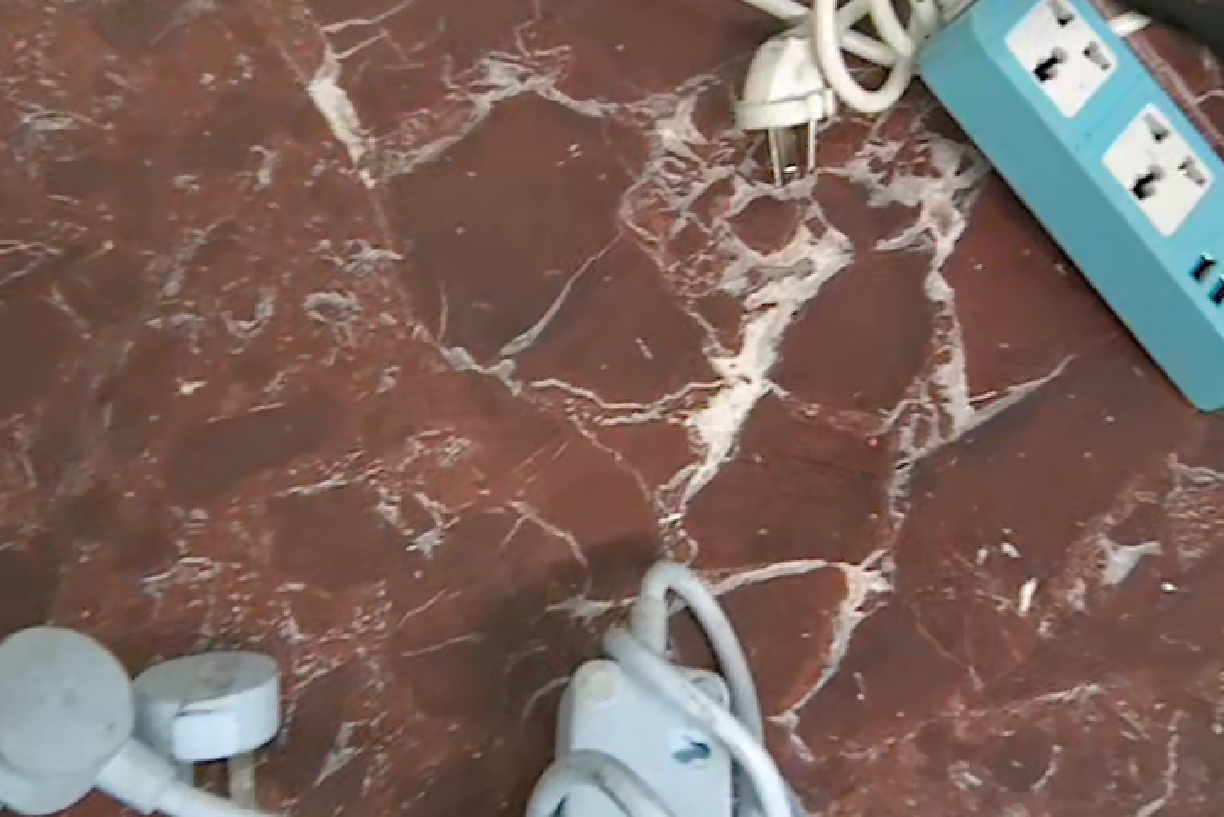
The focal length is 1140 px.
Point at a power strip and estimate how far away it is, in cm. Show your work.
Pixel: (1043, 85)
Edge pixels: (1063, 249), (1201, 135)
Size in the image = √((1201 - 1063)² + (249 - 135)²) = 179 px
Physical size ≈ 6.0 cm
Distance from the camera = focal length × physical size / size in the image = 1140 × 6.0 / 179 = 38.2 cm
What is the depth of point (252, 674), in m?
0.30
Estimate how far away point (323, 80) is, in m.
0.40
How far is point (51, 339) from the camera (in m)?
0.35
